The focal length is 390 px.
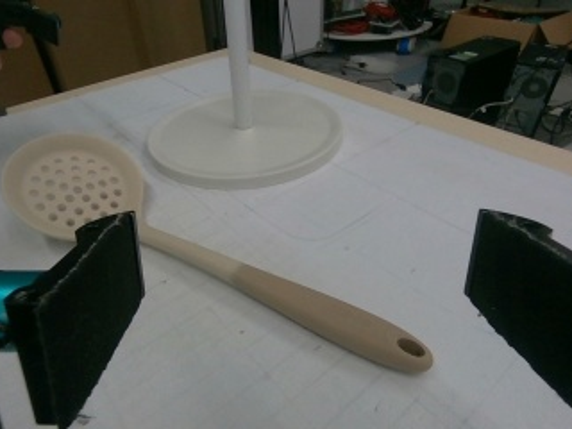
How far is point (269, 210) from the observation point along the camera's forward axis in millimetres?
317

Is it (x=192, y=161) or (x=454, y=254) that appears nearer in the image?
(x=454, y=254)

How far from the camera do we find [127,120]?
0.47 metres

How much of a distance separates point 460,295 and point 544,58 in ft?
5.37

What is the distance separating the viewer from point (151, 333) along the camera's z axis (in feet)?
0.74

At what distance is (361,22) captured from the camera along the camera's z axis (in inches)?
113.35

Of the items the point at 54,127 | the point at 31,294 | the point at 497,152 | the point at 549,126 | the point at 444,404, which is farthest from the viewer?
the point at 549,126

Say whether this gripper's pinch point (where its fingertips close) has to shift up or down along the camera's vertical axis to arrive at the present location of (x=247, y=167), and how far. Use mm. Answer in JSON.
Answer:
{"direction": "up", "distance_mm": 49}

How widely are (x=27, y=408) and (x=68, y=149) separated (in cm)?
20.6

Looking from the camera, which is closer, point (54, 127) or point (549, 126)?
point (54, 127)

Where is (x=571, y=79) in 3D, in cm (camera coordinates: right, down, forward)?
(164.2, -78.0, 233.4)

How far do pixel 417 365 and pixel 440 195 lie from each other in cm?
17.0

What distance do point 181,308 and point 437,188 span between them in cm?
22.8

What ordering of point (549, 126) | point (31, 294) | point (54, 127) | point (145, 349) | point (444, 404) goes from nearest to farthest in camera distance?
point (31, 294)
point (444, 404)
point (145, 349)
point (54, 127)
point (549, 126)

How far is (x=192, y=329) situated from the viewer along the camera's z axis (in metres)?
0.23

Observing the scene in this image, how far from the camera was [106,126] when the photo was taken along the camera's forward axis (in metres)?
0.46

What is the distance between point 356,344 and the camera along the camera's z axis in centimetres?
20.6

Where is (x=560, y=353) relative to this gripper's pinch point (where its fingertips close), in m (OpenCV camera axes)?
(0.048, 0.019, -0.040)

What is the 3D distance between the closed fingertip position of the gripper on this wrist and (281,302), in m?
0.12

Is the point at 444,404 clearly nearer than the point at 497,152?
Yes

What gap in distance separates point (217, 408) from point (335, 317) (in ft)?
0.25

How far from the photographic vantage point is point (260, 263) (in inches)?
10.59

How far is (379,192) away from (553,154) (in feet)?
0.58

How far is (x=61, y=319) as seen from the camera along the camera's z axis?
0.06m

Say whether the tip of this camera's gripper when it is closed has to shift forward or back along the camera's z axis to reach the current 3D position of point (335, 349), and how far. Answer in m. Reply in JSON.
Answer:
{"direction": "forward", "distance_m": 0.102}

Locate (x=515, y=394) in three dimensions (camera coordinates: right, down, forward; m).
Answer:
(0.111, 0.087, 0.194)

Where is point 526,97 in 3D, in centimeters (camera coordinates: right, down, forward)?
(89.4, -43.7, 149.8)
